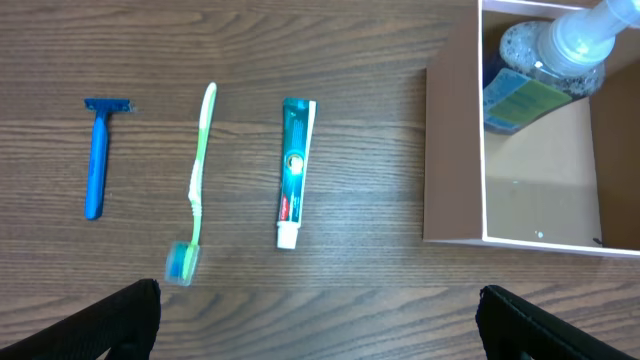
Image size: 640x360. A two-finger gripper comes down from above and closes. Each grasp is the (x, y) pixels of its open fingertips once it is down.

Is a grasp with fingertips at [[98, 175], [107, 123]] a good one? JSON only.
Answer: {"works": false, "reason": "too_narrow"}

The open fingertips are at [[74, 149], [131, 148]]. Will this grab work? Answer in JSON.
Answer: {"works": true}

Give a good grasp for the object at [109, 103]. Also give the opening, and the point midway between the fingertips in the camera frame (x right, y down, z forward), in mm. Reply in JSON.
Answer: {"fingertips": [[84, 158], [119, 159]], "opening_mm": 32, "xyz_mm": [-203, -20, 298]}

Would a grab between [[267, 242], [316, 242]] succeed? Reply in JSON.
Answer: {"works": false, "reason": "off_balance"}

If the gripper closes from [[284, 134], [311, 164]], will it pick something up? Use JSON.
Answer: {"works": false, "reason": "finger_hits_object"}

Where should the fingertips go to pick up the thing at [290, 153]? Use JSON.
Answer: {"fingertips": [[270, 168], [317, 169]]}

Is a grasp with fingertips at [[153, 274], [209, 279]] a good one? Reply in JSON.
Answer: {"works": true}

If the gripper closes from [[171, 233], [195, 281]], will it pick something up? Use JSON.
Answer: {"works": false, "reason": "slips"}

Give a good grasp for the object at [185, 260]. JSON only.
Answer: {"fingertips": [[156, 264], [207, 263]]}

